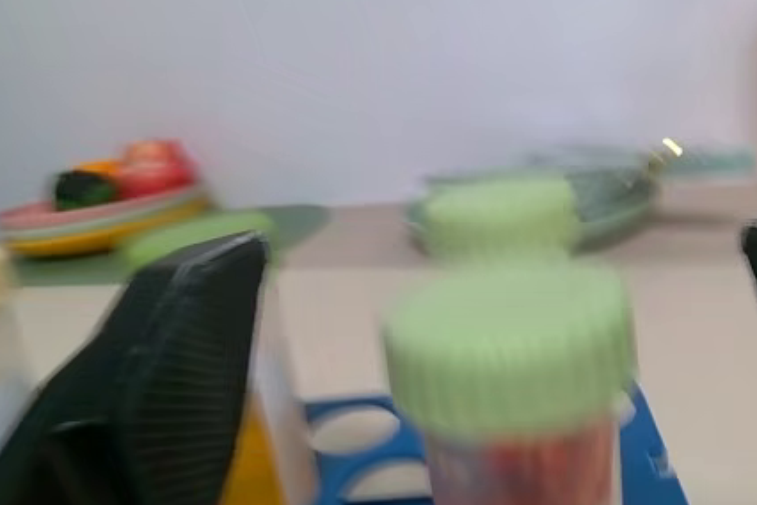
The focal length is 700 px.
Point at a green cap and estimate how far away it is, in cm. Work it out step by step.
Pixel: (498, 349)
Edges: (386, 362), (633, 338)
Apparent span = sqrt((633 - 386)^2 + (362 - 338)^2) = 248 px
True span ≈ 3.9 cm
Distance = focal length * true span / apparent span = 700 * 3.9 / 248 = 11.0 cm
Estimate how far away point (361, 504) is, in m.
0.182
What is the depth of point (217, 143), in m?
0.732
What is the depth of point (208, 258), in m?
0.085
